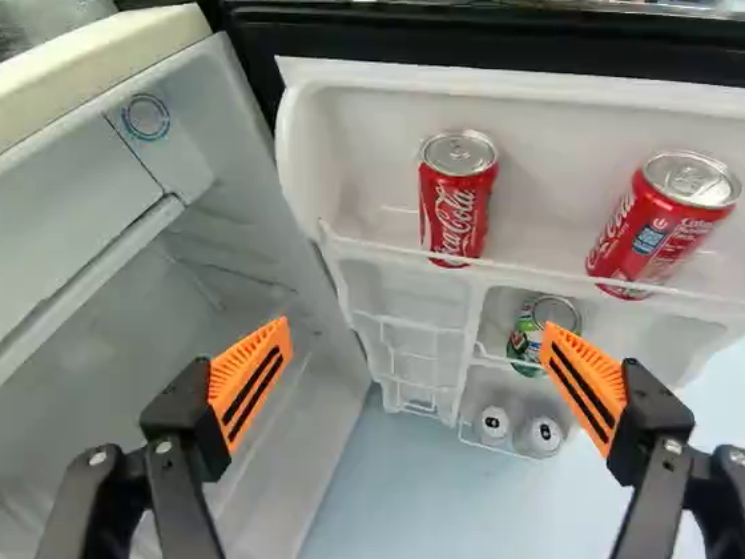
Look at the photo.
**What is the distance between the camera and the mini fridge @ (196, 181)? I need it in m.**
0.333 metres

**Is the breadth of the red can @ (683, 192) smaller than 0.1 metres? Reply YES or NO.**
YES

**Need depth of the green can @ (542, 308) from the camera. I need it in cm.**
34.2 centimetres

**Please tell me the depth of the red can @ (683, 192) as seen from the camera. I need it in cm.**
18.4 centimetres

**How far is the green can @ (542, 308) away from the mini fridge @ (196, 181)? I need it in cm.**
39.3 centimetres

